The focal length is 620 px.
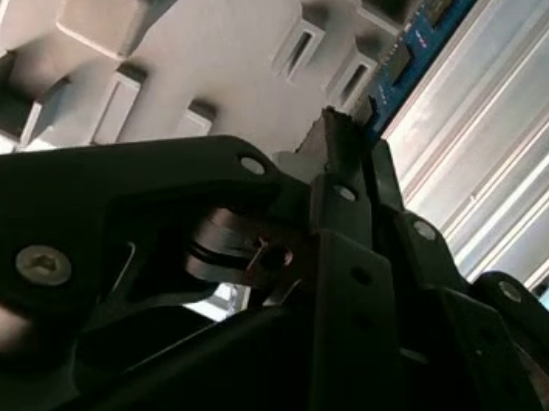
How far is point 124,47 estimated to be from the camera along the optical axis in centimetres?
22.3

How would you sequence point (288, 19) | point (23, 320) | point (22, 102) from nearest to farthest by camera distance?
1. point (23, 320)
2. point (288, 19)
3. point (22, 102)

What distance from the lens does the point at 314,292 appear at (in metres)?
0.09

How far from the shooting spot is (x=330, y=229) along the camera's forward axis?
4.33 inches

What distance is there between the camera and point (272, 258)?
11.4 centimetres

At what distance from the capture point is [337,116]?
0.17m

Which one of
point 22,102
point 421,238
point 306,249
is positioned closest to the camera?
point 306,249

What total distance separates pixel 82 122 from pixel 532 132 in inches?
11.19

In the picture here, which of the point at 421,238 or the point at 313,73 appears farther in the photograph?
the point at 313,73

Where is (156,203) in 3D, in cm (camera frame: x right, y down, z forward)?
(-1.9, 0.0, 9.8)

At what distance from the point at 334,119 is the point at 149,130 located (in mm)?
247

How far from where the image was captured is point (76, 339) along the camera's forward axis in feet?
0.25

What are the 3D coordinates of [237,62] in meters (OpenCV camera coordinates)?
(-0.022, -0.085, 0.365)

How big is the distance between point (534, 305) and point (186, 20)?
285mm

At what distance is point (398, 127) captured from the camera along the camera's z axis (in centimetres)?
38.4

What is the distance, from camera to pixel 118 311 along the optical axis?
0.10m

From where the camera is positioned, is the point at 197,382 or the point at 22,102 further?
the point at 22,102

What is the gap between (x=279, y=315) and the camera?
90 mm

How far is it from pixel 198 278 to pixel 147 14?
136mm

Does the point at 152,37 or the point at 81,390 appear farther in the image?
the point at 152,37

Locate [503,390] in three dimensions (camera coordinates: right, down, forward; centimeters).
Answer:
(3.2, 2.6, 8.5)

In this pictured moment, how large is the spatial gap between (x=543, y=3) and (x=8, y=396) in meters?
0.35

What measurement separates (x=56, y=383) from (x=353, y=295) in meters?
0.04
